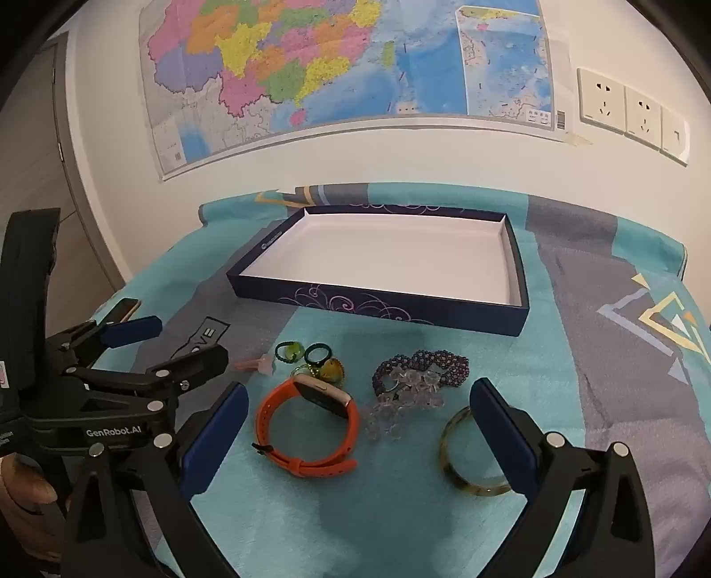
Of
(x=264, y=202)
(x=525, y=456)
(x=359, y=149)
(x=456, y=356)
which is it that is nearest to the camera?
(x=525, y=456)

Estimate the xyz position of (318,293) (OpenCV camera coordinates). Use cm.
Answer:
(-3.5, -1.2, 24.2)

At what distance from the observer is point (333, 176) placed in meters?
0.44

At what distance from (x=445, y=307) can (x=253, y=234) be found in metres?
0.36

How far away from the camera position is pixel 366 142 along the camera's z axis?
378mm

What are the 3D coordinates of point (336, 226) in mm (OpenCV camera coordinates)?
(-31, -118, 388)

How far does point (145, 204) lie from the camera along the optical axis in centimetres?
67.7

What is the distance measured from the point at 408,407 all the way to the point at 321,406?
0.06 meters

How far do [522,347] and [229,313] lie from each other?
28.4cm

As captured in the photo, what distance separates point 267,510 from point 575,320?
0.29 meters

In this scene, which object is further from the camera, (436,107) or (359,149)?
(359,149)

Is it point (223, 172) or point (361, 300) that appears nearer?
point (361, 300)

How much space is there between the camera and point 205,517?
0.12 m

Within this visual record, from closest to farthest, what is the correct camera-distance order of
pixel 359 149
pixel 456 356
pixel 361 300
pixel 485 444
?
pixel 485 444, pixel 456 356, pixel 361 300, pixel 359 149

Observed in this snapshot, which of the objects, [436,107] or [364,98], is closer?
[436,107]

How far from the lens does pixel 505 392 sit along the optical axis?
0.16 m

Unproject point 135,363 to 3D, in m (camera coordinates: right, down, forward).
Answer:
(-0.250, 0.063, 0.227)

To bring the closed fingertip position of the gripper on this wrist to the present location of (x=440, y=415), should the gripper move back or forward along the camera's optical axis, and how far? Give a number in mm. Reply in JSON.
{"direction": "forward", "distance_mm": 30}

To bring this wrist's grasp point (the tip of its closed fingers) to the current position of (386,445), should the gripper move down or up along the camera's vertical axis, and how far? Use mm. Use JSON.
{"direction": "down", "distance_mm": 47}

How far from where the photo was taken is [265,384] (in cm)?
19.8

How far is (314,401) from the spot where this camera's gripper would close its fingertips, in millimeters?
61

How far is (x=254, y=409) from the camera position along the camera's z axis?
18.1cm

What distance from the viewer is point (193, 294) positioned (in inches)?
12.39

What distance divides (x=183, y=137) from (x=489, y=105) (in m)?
0.65

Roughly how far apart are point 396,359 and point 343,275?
13.2cm

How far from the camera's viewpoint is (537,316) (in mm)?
207

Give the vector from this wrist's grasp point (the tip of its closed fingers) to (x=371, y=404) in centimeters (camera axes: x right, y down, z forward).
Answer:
(0.8, 2.9, 4.5)
